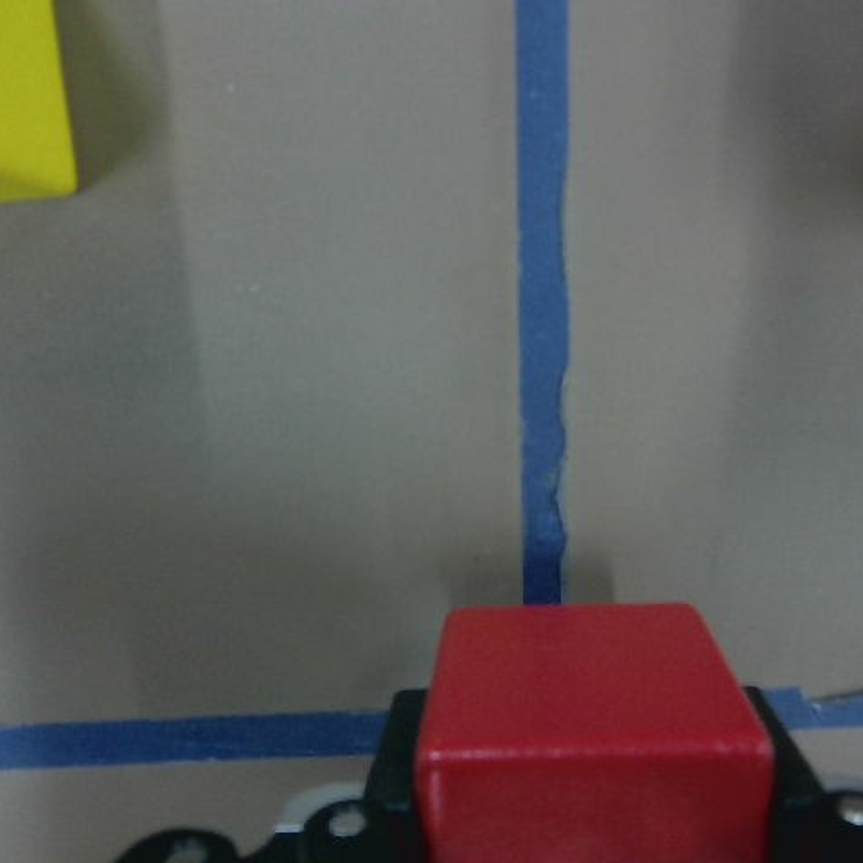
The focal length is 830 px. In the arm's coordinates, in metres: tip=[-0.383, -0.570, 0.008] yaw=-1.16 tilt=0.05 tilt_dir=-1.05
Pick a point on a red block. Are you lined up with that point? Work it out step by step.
Red block: at (596, 736)
Spot straight below the gripper: (574, 733)
Error right in the picture ≈ -0.001 m
Error up in the picture ≈ 0.018 m
Picture right, in the arm's axes = (cos(yaw), sin(yaw)) = (cos(-1.16), sin(-1.16)) = (0.399, -0.917)
Picture up, in the arm's axes = (-sin(yaw), cos(yaw)) = (0.917, 0.399)
Move = error right × picture right + error up × picture up = -0.001 × (0.399, -0.917) + 0.018 × (0.917, 0.399) = (0.016, 0.008) m
New position = tip + move = (-0.383, -0.570) + (0.016, 0.008) = (-0.367, -0.562) m
Length of the move = √(0.016² + 0.008²) = 0.018 m
Lined up (within 0.02 m)? 0.018 < 0.02, so yes
